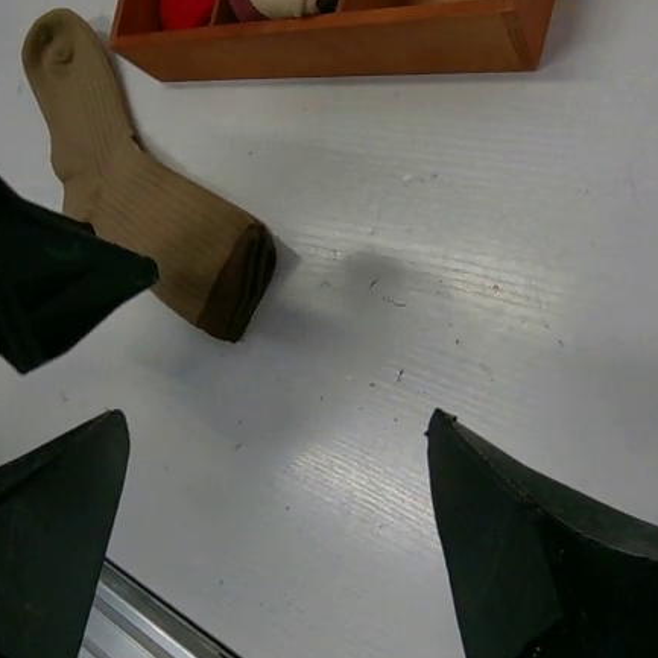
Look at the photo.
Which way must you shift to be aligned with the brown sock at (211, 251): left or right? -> left
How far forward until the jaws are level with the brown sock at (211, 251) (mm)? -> 203 mm
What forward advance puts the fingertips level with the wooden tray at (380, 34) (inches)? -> 8.8 in
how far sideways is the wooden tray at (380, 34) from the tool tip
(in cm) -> 4.4 cm to the right
